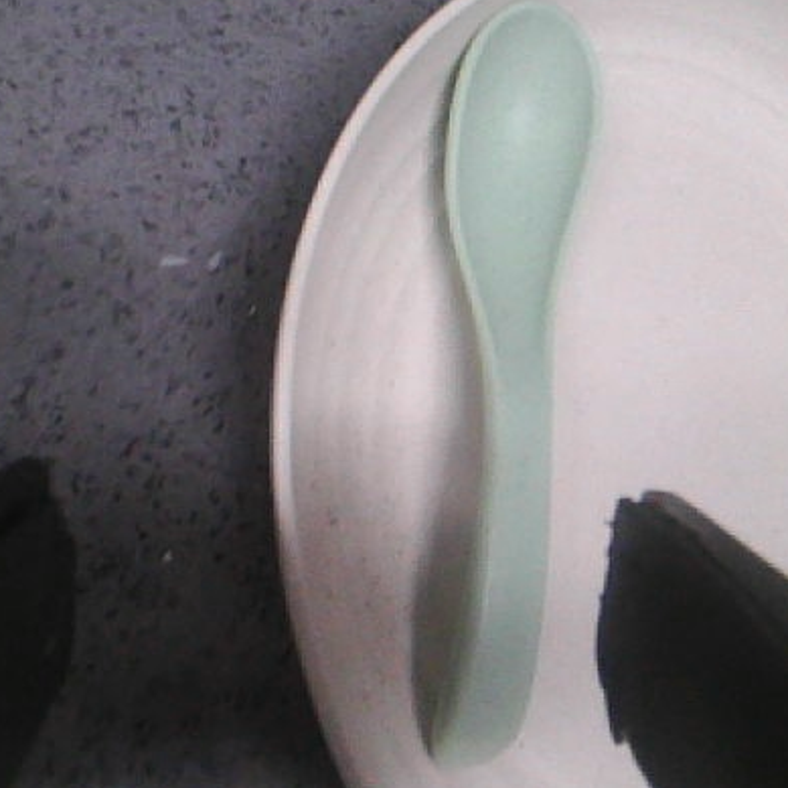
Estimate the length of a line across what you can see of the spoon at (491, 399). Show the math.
Actual size ≈ 15.3 cm
Endpoints: (452, 765), (534, 2)
Apparent size = sqrt((534 - 452)^2 + (765 - 2)^2) = 767 px
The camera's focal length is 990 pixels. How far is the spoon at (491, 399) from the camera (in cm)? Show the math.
Distance from the camera = focal length * actual size / apparent size = 990 * 15.3 / 767 = 19.7 cm
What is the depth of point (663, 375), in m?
0.23
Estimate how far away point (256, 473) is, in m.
0.19
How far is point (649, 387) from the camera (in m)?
0.23
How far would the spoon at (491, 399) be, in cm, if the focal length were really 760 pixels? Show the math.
Distance from the camera = focal length * actual size / apparent size = 760 * 15.3 / 767 = 15.2 cm
